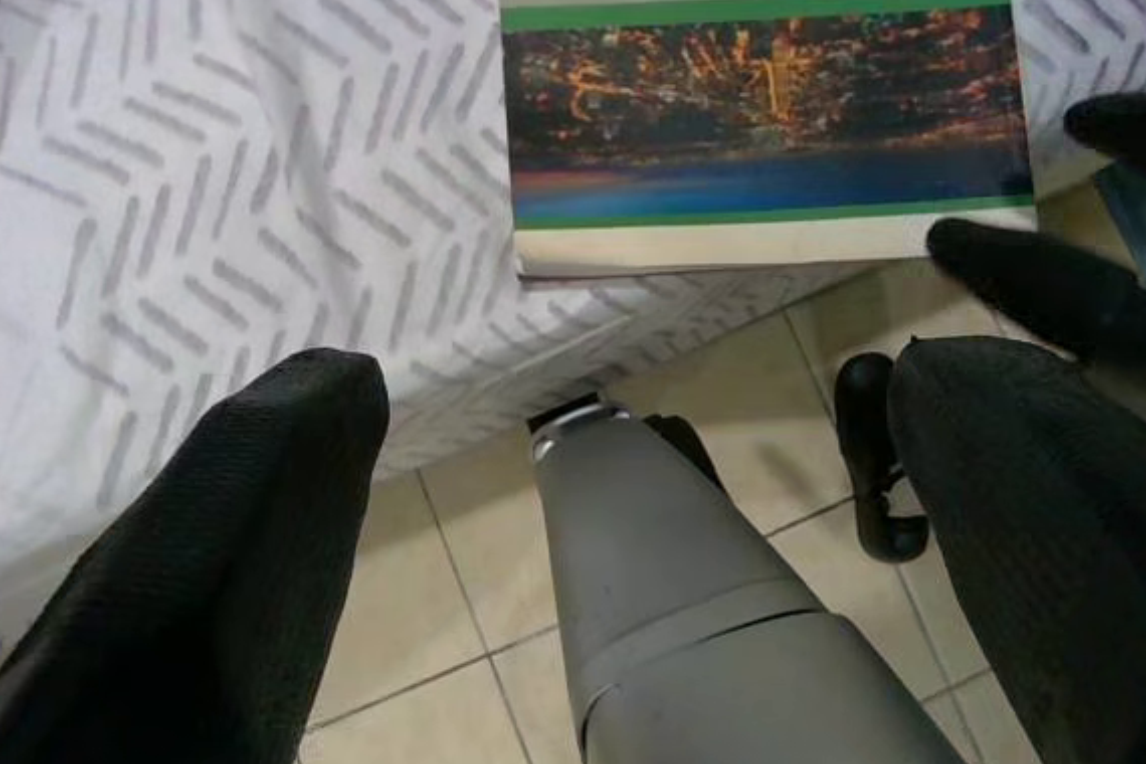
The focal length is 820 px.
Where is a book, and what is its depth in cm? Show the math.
Location: (762, 51)
Opposite edges: (504, 54), (1014, 25)
Span in the image = √((1014 − 504)² + (54 − 25)²) = 511 px
True span ≈ 19.2 cm
Depth = focal length × true span / span in the image = 820 × 19.2 / 511 = 30.8 cm
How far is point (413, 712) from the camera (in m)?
0.726
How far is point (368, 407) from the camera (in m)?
0.098
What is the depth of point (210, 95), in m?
0.293
